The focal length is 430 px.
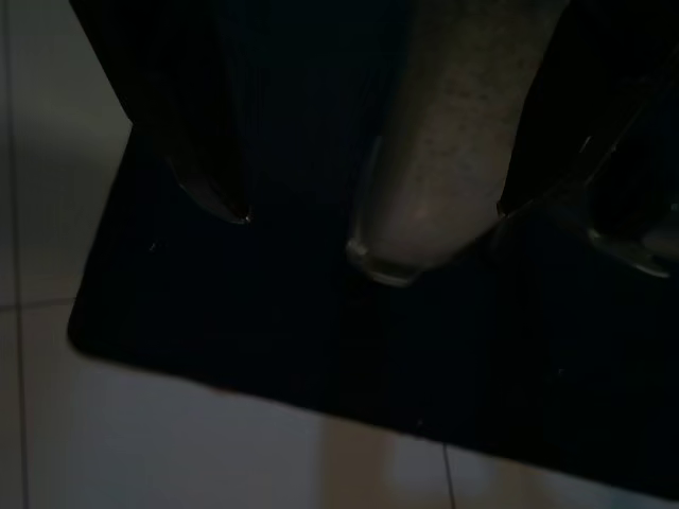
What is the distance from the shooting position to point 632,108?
64mm

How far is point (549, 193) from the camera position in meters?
0.086

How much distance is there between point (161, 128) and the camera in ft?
0.231

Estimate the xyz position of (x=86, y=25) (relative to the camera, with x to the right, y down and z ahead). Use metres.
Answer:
(-0.035, -0.031, 0.058)

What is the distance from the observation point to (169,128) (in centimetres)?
7.1

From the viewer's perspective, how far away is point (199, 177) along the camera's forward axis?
0.267ft

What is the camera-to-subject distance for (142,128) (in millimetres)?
71

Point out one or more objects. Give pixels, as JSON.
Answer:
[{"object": "black mat", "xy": [266, 308]}]

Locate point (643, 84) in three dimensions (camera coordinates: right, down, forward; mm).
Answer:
(42, -23, 60)

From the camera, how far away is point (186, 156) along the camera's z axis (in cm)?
7.6

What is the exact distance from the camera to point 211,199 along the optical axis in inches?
3.55
